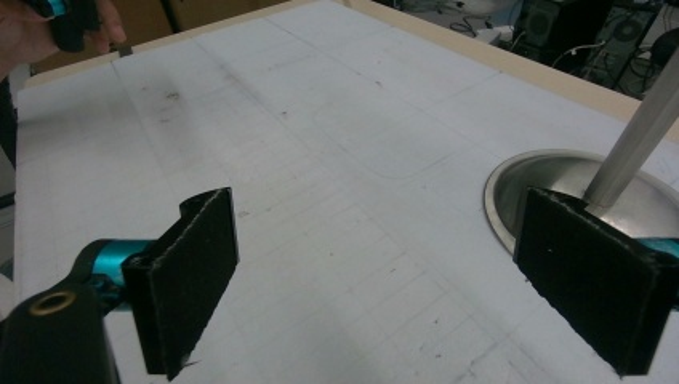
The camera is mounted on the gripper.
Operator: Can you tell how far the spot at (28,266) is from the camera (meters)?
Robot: The distance between the lens and the spot at (28,266) is 0.260 m.
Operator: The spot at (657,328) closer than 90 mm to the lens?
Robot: yes
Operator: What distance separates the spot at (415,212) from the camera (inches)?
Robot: The camera is separated from the spot at (415,212) by 10.7 in.
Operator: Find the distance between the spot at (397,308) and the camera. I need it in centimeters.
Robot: The distance from the camera to the spot at (397,308) is 21.8 cm.
